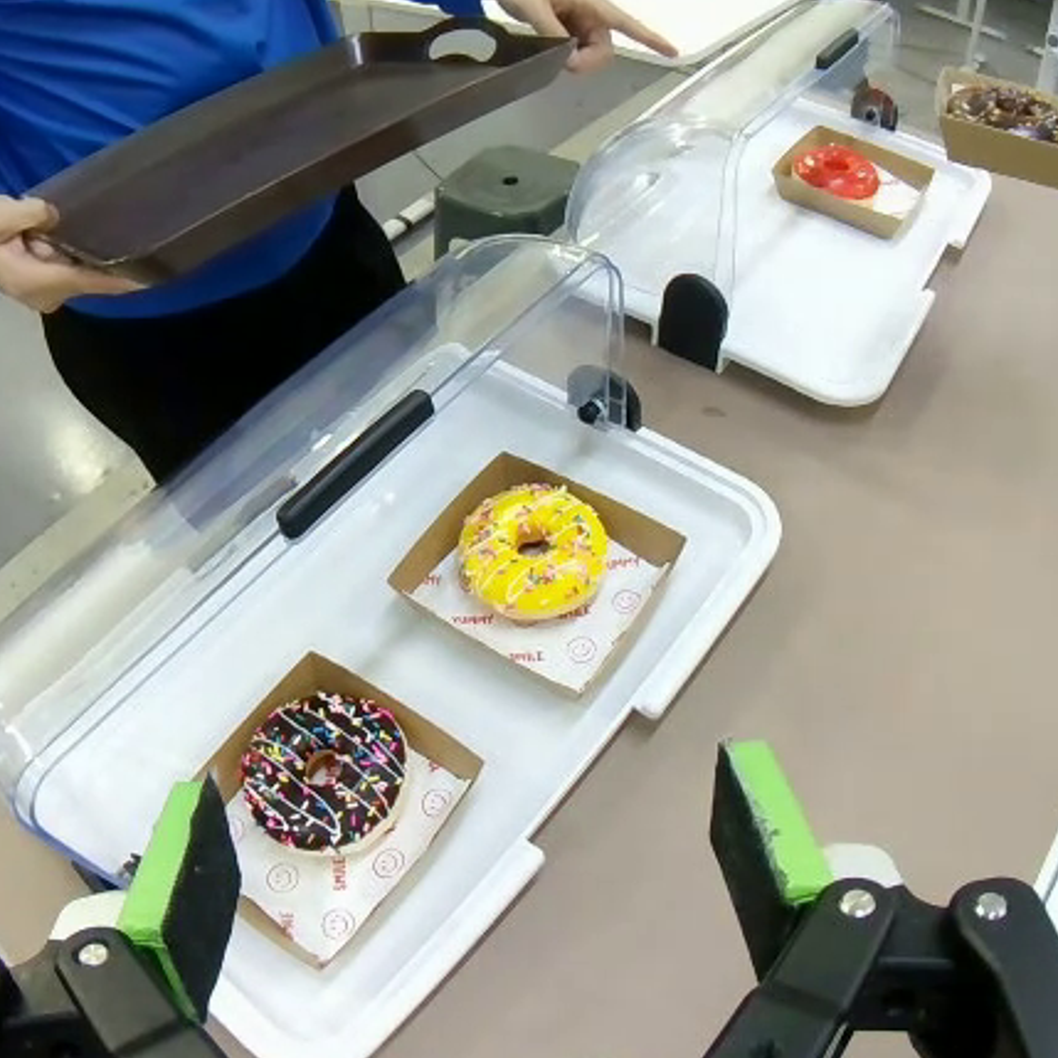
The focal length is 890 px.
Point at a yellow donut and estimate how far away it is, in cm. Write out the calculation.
Pixel: (533, 543)
Edges: (459, 552), (605, 552)
Span in the image = 605 - 459 = 146 px
True span ~ 8.9 cm
Distance = focal length * true span / span in the image = 890 * 8.9 / 146 = 54.3 cm
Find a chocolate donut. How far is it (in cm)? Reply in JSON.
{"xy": [326, 755], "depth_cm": 46.7}
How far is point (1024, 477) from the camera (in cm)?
57.5
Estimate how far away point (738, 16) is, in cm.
116.8
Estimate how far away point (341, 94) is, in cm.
61.3
